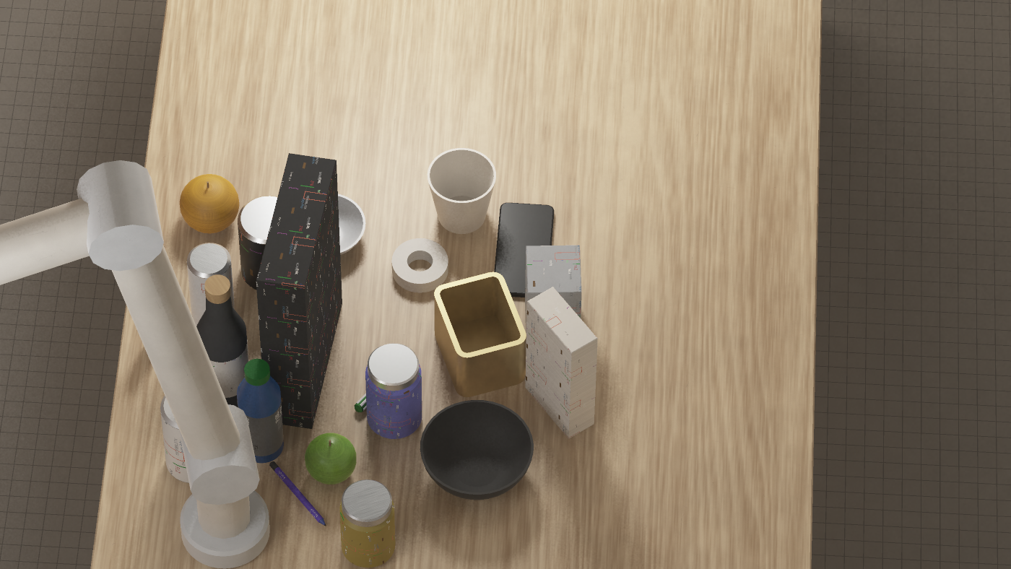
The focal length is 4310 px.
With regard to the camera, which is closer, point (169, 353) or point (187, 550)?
point (169, 353)

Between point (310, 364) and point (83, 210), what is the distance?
62.0cm

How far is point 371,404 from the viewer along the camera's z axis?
16.906 feet

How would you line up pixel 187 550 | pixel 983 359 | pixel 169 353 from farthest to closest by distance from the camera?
1. pixel 983 359
2. pixel 187 550
3. pixel 169 353

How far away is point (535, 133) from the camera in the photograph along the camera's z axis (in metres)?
5.471

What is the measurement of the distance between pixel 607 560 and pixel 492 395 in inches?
10.73

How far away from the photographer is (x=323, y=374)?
5232mm

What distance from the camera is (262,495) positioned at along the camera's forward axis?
5.149 meters

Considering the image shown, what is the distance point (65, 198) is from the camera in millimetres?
6208

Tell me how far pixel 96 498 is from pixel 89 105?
0.684 metres

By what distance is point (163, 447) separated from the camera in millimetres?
5189

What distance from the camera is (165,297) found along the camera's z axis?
4669mm

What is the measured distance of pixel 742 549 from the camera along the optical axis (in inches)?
201.18

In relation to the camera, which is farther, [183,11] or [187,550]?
[183,11]

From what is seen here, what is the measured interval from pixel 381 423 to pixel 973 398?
116.7 centimetres

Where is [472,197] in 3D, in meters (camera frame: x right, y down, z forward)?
(-0.041, -0.109, 5.405)

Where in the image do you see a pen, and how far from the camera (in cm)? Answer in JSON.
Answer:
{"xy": [297, 492], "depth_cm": 514.3}

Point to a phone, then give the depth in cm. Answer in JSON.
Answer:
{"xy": [519, 235], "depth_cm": 536.7}

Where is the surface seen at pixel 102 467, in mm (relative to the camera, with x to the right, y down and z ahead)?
(-556, 252, 5939)
